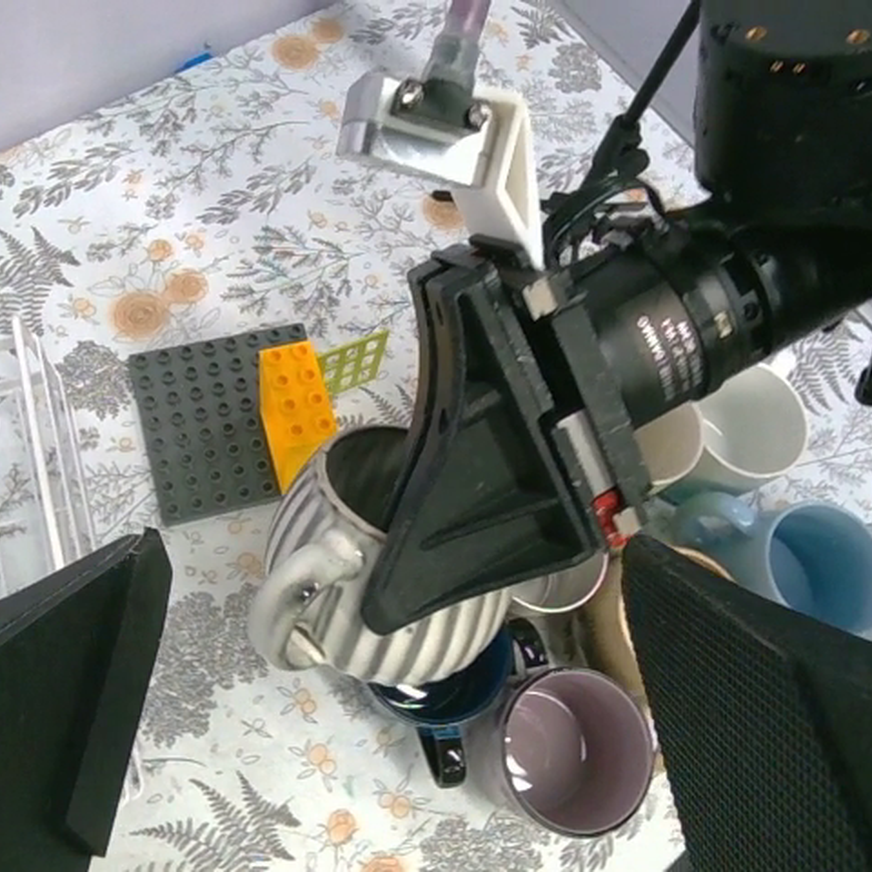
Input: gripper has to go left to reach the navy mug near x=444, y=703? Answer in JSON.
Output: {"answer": false}
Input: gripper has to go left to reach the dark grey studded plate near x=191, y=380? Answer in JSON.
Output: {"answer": true}
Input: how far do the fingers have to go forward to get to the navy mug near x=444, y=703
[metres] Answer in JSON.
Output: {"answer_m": 0.091}
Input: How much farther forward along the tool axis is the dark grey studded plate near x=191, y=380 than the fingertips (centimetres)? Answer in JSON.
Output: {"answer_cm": 31.0}
